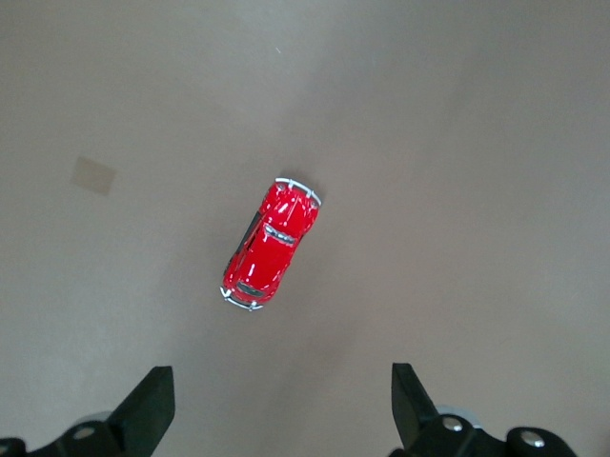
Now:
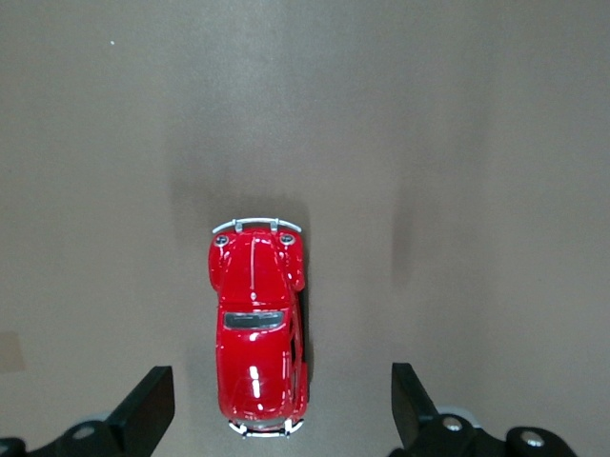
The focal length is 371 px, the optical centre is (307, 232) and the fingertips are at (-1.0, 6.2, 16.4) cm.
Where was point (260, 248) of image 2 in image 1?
[298, 204]
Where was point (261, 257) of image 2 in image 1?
[297, 209]
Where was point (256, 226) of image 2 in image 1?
[300, 189]
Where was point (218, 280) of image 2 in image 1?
[268, 207]
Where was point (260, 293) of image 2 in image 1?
[288, 225]
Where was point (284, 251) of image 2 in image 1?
[308, 211]
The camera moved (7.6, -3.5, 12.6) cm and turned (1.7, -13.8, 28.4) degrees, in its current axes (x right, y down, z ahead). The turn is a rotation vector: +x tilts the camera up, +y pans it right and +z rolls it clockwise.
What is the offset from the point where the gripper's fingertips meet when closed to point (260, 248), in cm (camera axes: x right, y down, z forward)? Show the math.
Same point in image 1: (298, 204)
Lens distortion: small
With the camera's turn undone = (298, 204) rotated by (-1.7, 13.8, -28.4) degrees = (375, 200)
Parallax in x = 375 - 260 = 115 px
Pixels from centre = 375 - 307 = 68 px
Depth = (focal length * move right - pixels from centre * move ahead) / parallax = (371 * 7.6 - 68 * 12.6) / 115 = (2819.6 - 856.8) / 115 = 1962.8 / 115 = 17.1 cm
Right of the camera = (x - centre x) * depth / focal length = (260 - 307) * 17.1 / 371 = -2.2 cm
Down from the camera = (y - centre y) * depth / focal length = (248 - 232) * 17.1 / 371 = 0.7 cm
From the fingertips = (right, down, depth) - fingertips = (-2.2, 0.7, 17.1) - (-1.0, 6.2, 16.4) = (-1.2, -5.5, 0.7) cm
Between the fingers? no
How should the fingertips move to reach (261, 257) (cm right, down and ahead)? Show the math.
Same point in image 1: (297, 209)
Lens distortion: small
With the camera's turn undone = (297, 209) rotated by (-1.7, 13.8, -28.4) degrees = (376, 205)
Parallax in x = 376 - 261 = 115 px
Pixels from centre = 376 - 307 = 69 px
Depth = (focal length * move right - pixels from centre * move ahead) / parallax = (371 * 7.6 - 69 * 12.6) / 115 = (2819.6 - 869.4) / 115 = 1950.2 / 115 = 17.0 cm
Right of the camera = (x - centre x) * depth / focal length = (261 - 307) * 17.0 / 371 = -2.1 cm
Down from the camera = (y - centre y) * depth / focal length = (257 - 232) * 17.0 / 371 = 1.1 cm
From the fingertips = (right, down, depth) - fingertips = (-2.1, 1.1, 17.0) - (-1.0, 6.2, 16.4) = (-1.1, -5.1, 0.6) cm
Between the fingers? no
